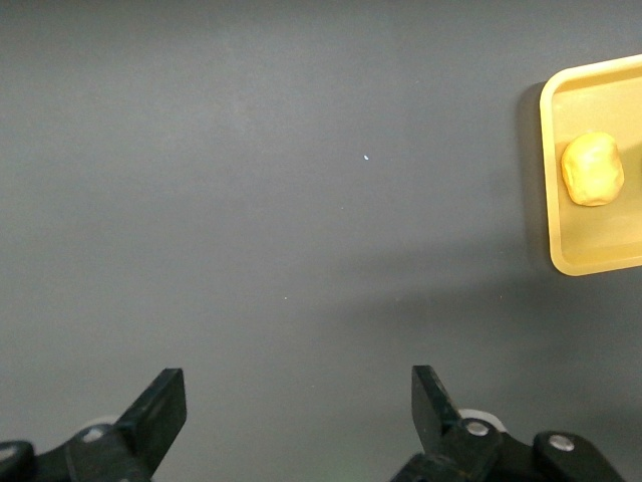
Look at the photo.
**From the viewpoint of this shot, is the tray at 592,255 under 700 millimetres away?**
yep

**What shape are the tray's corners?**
rounded

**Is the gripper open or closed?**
open

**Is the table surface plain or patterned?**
plain, with a few tiny specks

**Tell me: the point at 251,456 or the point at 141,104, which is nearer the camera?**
the point at 141,104

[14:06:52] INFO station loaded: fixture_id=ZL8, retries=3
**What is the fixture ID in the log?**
ZL8

